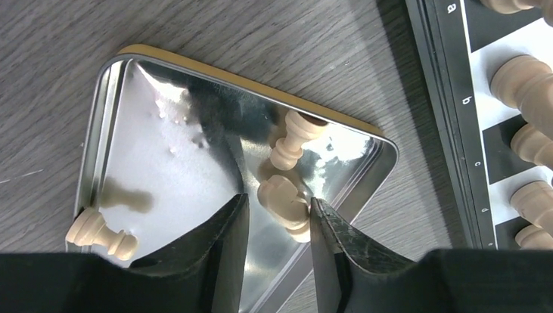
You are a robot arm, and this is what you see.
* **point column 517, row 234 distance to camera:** 17 cm.
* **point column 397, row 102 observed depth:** 14 cm.
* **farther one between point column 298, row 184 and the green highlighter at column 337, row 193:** Can't see any green highlighter.
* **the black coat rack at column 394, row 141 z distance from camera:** Not visible.
